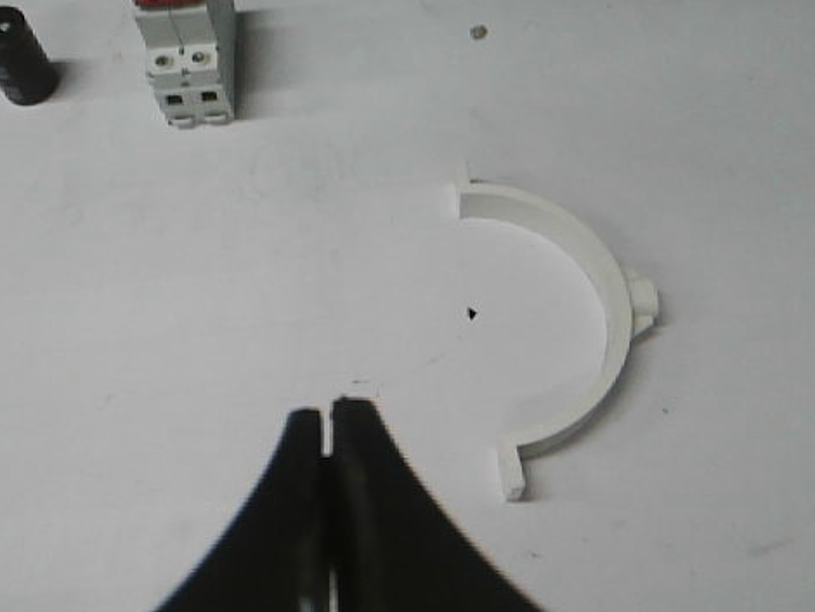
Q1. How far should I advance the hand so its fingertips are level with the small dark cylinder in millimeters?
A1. 333 millimeters

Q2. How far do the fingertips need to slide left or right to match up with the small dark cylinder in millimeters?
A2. Left by 165 millimeters

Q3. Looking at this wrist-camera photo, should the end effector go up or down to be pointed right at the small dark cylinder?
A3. Up

